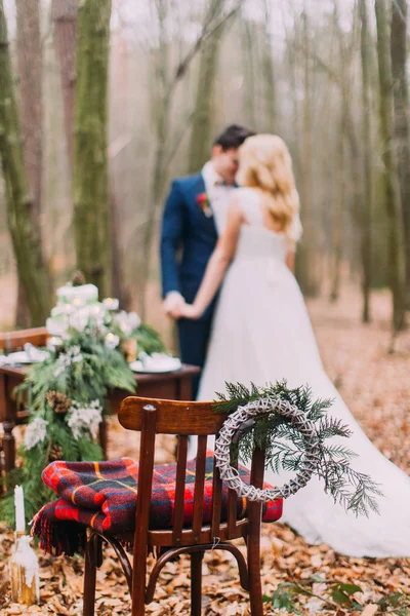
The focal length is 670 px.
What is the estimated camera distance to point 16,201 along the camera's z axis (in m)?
4.91

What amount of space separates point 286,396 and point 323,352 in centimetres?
762

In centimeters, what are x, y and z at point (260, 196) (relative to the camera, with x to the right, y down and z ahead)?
(33, -66, 397)

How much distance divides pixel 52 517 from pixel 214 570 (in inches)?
48.0

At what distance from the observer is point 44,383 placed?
3.43 meters

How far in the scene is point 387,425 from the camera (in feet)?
17.1

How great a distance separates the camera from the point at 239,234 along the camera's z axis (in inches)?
162

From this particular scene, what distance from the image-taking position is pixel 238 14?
23.6 ft

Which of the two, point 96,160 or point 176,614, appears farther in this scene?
point 96,160

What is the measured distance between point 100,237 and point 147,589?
2958 millimetres

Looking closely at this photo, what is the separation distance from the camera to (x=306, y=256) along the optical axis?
15047 millimetres

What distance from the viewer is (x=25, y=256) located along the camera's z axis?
5.08 metres

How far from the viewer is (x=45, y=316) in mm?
5281

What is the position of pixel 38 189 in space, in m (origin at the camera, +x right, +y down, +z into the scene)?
(-2.05, -1.46, 8.25)

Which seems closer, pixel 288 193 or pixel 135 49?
pixel 288 193

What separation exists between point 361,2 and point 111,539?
361 centimetres

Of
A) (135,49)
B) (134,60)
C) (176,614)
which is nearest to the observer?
(176,614)

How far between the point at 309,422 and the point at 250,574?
2.13 ft

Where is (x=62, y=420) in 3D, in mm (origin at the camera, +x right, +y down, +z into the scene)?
(-744, 584, 3484)

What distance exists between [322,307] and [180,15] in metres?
8.37

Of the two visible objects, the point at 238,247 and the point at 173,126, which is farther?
the point at 173,126

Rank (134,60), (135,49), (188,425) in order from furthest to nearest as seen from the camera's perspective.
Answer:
(134,60) → (135,49) → (188,425)

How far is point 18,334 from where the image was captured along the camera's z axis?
4.14m
